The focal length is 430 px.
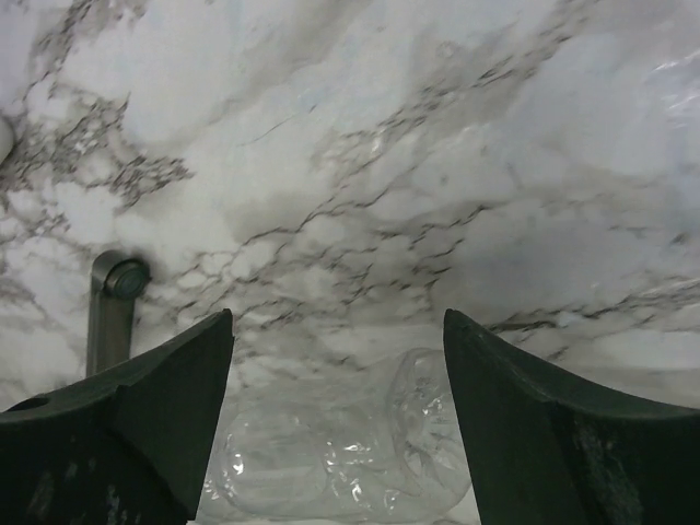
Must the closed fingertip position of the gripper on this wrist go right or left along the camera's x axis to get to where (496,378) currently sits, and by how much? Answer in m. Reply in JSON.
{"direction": "right", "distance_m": 0.037}

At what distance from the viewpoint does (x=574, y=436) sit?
0.199 feet

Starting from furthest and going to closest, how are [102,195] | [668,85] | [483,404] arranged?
[102,195], [668,85], [483,404]

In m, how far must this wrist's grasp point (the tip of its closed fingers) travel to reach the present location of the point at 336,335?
0.064

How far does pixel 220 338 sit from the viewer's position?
0.135 meters

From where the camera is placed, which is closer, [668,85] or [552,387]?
[552,387]

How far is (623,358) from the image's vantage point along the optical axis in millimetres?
156

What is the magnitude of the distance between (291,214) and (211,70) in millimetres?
79

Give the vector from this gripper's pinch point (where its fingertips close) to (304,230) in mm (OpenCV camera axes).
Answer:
(-17, -36, 54)

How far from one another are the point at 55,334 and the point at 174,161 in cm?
20.3

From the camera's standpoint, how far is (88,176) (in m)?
0.263

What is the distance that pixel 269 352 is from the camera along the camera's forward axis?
234 mm

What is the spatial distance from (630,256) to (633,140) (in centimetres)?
3.9

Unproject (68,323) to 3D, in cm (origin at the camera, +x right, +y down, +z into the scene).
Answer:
(-21.3, 4.3, 31.8)

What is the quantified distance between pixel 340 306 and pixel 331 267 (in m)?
0.020

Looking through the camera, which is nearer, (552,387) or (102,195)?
(552,387)

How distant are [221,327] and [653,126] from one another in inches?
5.98

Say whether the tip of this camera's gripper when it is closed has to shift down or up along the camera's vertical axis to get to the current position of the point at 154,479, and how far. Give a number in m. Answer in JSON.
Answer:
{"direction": "down", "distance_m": 0.026}

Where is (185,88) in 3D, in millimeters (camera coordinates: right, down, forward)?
(-84, -89, 212)

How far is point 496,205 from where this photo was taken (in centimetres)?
16.3

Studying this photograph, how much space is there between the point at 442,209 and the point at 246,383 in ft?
0.505

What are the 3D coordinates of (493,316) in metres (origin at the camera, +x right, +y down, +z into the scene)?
(0.057, 0.021, 0.174)

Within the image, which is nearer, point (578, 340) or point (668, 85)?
point (668, 85)

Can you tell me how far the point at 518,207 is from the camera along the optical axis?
15.9cm

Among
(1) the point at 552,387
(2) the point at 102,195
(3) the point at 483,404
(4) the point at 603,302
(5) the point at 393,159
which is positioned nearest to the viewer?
(1) the point at 552,387

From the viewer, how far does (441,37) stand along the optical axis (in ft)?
0.510

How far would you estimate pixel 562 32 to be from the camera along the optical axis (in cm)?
13.9
